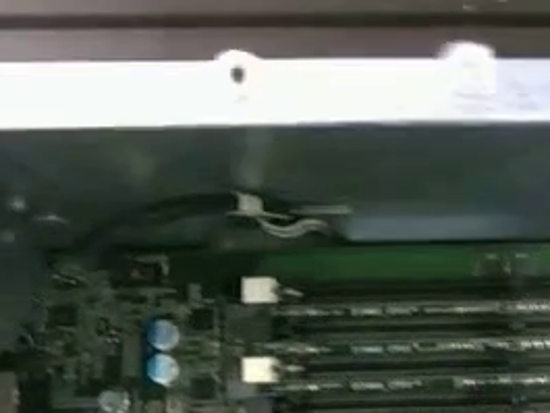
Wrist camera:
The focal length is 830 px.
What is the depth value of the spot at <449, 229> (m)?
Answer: Maybe 0.22 metres.
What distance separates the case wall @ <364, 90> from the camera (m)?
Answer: Roughly 0.08 metres from the viewpoint.
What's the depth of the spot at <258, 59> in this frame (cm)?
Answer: The depth is 8 centimetres.
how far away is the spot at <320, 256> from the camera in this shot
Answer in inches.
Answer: 9 inches from the camera.
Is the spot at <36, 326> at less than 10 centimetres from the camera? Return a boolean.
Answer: False
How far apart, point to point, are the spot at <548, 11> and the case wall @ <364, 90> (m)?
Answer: Around 0.02 metres.
